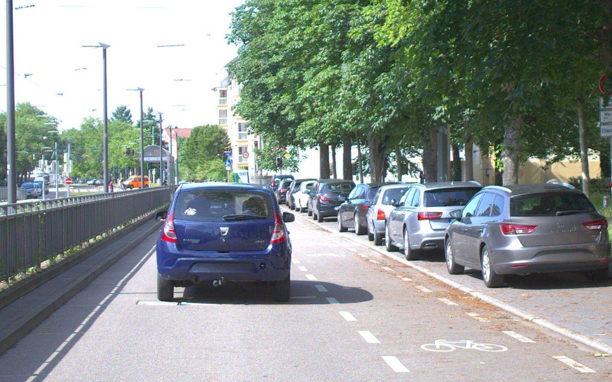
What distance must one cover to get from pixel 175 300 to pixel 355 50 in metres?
35.1

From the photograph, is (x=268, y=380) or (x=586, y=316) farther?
(x=586, y=316)

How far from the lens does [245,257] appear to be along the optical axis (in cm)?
1581

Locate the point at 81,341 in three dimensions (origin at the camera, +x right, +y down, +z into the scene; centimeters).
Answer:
(-212, 142, 1248)

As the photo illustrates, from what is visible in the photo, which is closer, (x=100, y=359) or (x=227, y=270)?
(x=100, y=359)

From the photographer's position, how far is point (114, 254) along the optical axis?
79.6 feet

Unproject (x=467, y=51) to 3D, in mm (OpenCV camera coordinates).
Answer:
(2660, -2279, 21866)

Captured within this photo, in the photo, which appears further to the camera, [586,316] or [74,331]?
[586,316]

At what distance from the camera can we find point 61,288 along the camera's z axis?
17.0m

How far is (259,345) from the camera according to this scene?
12.4m

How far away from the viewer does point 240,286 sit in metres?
16.4

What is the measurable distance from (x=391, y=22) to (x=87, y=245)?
2006cm

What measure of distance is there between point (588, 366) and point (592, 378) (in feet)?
2.23

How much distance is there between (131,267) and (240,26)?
56.9 m

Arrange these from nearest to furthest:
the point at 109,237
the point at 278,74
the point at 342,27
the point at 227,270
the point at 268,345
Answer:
the point at 268,345, the point at 227,270, the point at 109,237, the point at 342,27, the point at 278,74

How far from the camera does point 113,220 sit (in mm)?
28165

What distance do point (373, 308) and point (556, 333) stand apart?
2.95 metres

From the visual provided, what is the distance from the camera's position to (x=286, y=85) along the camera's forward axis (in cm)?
6564

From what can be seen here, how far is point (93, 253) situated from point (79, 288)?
5649 mm

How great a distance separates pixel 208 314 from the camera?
50.3 ft

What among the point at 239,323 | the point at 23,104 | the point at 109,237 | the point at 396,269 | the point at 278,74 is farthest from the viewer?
the point at 278,74

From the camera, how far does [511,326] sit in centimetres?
1428

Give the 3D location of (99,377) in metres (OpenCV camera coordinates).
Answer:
(-1.61, 1.44, 10.27)
